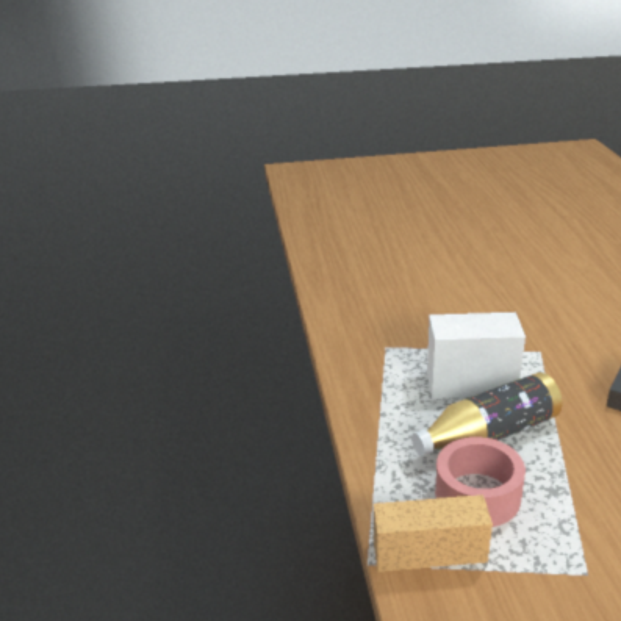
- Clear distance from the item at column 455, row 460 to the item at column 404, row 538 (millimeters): 7 millimeters
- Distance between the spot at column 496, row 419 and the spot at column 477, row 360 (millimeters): 112 millimeters
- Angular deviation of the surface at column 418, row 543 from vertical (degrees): 0°
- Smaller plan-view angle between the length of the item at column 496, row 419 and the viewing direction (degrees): 66°
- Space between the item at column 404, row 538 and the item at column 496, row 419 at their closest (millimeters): 106 millimeters
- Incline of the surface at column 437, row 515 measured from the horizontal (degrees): 0°
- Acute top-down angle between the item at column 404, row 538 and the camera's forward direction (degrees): 90°
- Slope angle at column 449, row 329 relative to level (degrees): 0°
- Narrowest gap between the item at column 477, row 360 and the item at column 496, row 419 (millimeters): 16 millimeters
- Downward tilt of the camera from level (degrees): 31°
